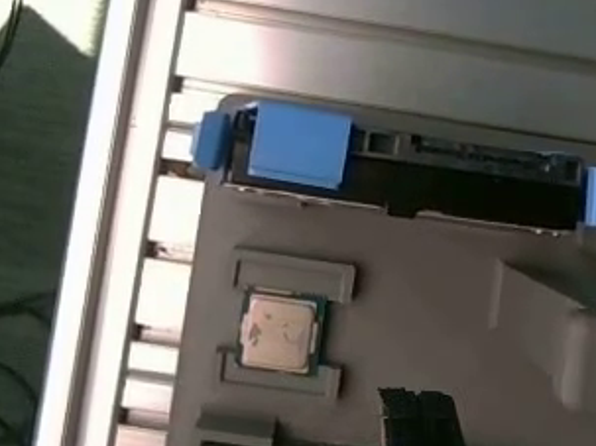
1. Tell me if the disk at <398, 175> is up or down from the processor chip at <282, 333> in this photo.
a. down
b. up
b. up
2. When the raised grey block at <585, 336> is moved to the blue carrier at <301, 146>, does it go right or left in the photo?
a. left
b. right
a. left
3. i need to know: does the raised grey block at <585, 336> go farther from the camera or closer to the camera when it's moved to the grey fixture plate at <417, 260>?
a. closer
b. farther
b. farther
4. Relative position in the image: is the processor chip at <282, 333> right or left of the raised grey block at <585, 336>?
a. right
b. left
b. left
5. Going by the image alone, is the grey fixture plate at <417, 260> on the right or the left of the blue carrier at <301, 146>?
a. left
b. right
b. right
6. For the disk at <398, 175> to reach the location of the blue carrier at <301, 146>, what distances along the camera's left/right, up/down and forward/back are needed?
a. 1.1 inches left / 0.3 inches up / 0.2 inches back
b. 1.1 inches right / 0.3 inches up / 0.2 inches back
a. 1.1 inches left / 0.3 inches up / 0.2 inches back
